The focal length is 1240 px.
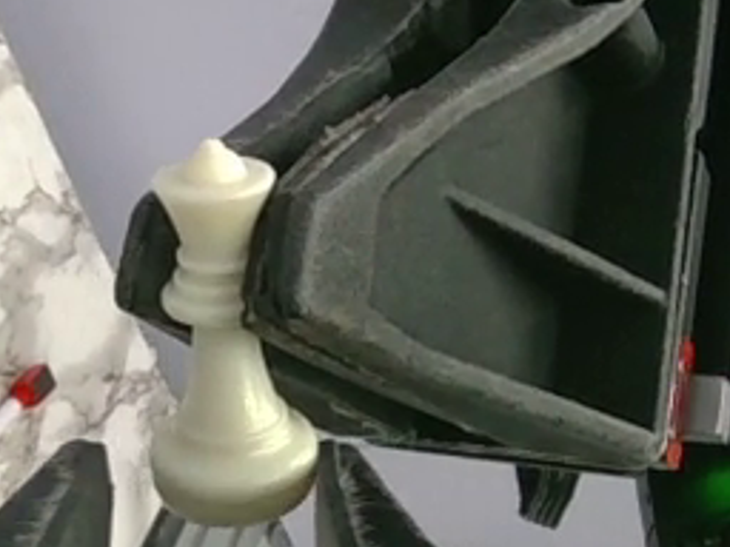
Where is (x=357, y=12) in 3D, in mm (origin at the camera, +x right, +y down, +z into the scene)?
(-2, -40, 192)

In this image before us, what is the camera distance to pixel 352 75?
17.2 cm

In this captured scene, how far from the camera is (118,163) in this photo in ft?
2.396

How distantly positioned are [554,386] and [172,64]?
1.838 ft

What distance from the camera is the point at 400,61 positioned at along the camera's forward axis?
0.607ft

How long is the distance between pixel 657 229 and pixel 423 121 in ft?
0.185

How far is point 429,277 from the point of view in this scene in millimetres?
146

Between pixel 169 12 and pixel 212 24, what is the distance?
25mm

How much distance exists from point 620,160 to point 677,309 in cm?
2.4

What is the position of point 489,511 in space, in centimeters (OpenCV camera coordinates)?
(7.9, 15.5, 80.6)

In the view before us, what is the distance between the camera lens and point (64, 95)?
2.350 feet

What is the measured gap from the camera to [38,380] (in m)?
0.598

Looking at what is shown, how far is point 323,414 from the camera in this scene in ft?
0.567

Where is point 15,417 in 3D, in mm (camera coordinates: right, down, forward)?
(-169, 69, 582)

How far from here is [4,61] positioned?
66.5cm

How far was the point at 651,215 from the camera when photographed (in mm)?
186

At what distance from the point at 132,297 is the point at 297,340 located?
19mm
